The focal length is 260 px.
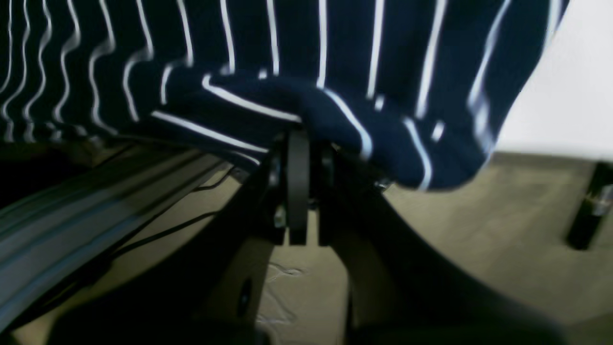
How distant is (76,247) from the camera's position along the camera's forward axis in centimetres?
24.0

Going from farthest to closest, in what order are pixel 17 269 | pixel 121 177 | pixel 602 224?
pixel 602 224, pixel 121 177, pixel 17 269

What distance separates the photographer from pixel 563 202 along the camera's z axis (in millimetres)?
835

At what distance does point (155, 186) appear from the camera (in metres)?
0.327

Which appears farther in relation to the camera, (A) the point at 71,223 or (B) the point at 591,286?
(B) the point at 591,286

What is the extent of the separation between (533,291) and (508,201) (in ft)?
1.360

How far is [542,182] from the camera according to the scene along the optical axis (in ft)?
2.701

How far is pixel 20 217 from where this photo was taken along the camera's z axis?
0.226 m

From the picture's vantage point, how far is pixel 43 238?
0.225m

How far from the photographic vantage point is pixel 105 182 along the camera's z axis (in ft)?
0.943

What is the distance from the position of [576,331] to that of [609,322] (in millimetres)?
113

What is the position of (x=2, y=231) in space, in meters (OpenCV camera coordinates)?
(-0.252, 0.049, 0.212)

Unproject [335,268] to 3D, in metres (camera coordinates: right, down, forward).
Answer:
(0.121, 0.413, 1.134)

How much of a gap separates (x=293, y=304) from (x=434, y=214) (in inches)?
31.26

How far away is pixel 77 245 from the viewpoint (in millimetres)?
242

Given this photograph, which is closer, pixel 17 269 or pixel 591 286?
pixel 17 269

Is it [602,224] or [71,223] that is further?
[602,224]

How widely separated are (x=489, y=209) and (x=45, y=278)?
107.8 centimetres

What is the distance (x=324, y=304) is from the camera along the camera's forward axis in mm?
1232

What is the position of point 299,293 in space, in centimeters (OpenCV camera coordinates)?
(-3.7, 57.2, 124.0)

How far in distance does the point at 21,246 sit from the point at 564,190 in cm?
121.2

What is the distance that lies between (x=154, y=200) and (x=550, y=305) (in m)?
1.388

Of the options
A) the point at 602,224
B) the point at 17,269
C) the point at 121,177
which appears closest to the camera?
the point at 17,269
